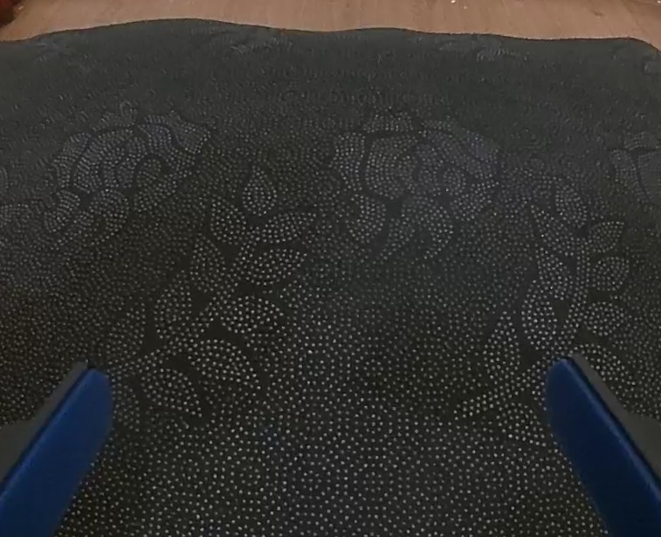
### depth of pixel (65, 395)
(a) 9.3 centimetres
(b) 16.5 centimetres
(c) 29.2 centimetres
(a)

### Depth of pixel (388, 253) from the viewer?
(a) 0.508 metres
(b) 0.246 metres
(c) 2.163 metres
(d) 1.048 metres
(b)

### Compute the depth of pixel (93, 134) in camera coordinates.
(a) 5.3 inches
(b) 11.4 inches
(b)

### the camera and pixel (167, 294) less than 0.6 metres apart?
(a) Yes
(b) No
(a)

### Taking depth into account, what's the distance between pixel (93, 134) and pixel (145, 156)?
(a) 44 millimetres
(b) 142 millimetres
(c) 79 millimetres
(a)

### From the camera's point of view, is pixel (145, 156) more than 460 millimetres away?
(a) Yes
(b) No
(b)

